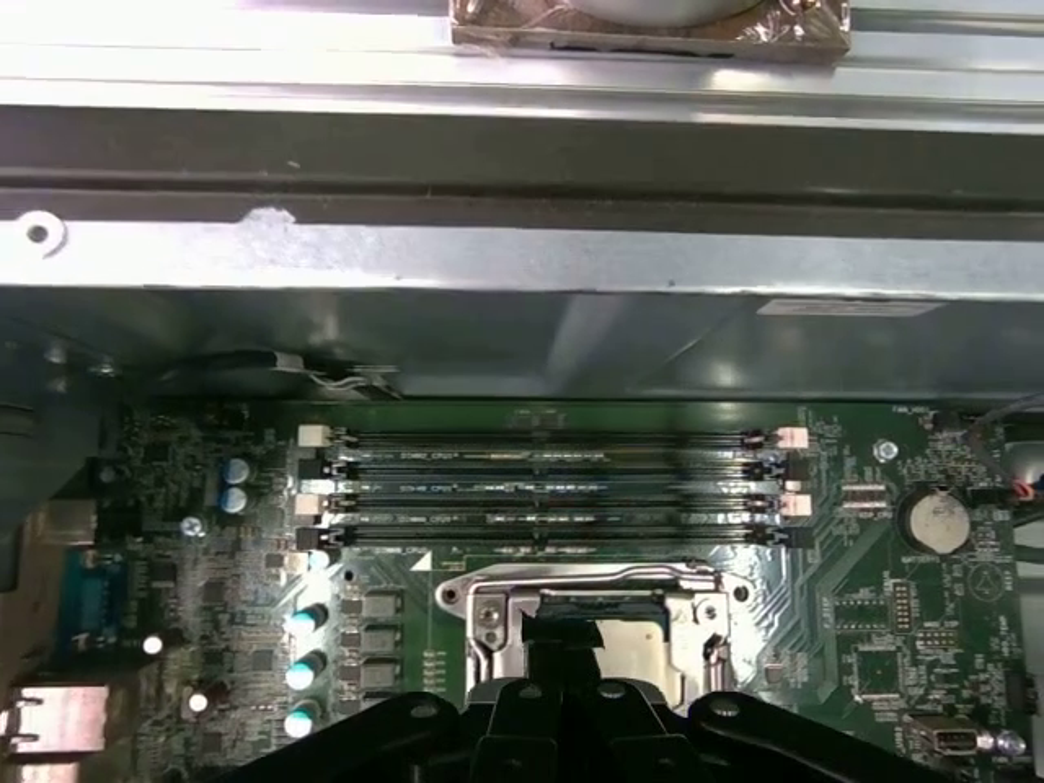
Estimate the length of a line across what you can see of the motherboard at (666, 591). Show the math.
Real size ~ 30.8 cm
Endpoints: (67, 591), (1015, 591)
Apparent size = 1015 - 67 = 948 px
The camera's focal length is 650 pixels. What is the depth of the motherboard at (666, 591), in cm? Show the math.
Depth = focal length * real size / apparent size = 650 * 30.8 / 948 = 21.1 cm
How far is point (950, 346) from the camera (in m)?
0.139
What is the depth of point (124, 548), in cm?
20.7
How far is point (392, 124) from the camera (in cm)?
6.7
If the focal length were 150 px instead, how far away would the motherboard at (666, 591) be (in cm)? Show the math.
Depth = focal length * real size / apparent size = 150 * 30.8 / 948 = 4.9 cm
